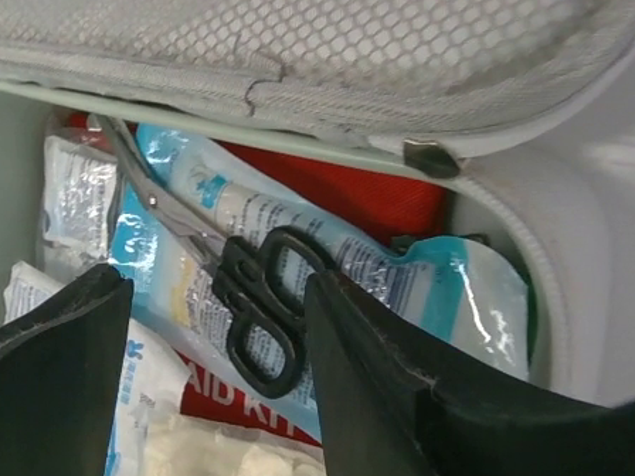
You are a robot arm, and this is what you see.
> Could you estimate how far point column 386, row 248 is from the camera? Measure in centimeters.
19.4 cm
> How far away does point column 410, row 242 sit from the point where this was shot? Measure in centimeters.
19.7 cm
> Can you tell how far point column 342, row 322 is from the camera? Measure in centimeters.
10.8 cm
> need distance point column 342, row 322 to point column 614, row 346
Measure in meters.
0.130 m
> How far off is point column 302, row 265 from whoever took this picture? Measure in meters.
0.205 m
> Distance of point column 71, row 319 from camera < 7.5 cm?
no
